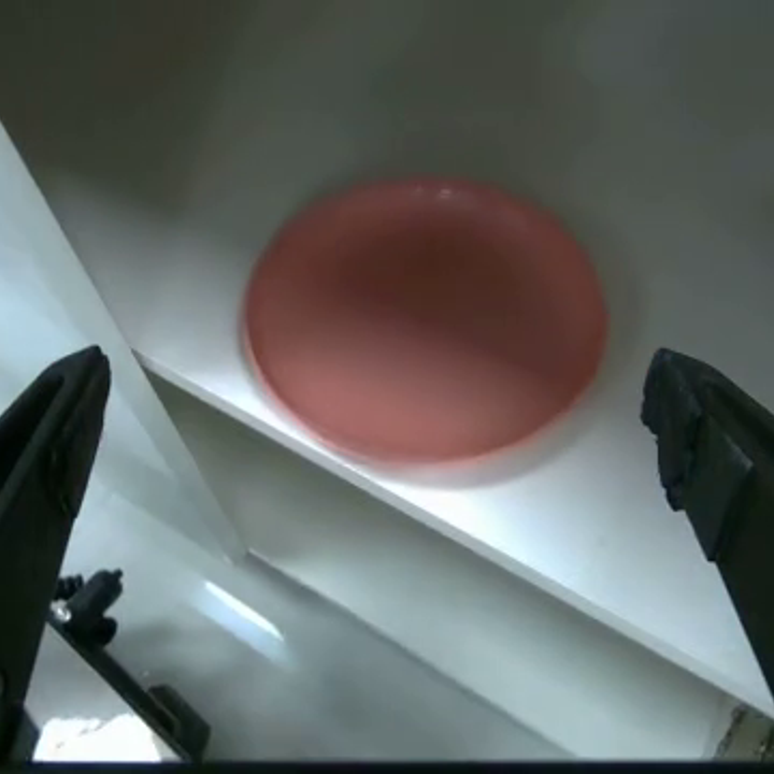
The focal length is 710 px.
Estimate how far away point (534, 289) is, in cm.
32.9
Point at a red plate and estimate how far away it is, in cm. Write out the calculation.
Location: (426, 317)
Endpoints: (241, 340), (605, 303)
Span in pixels = √((605 − 241)² + (340 − 303)²) = 366 px
Physical span ≈ 16.8 cm
Distance from the camera = focal length × physical span ÷ span in pixels = 710 × 16.8 ÷ 366 = 32.6 cm
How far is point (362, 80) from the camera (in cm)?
43.2
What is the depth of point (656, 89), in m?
0.397
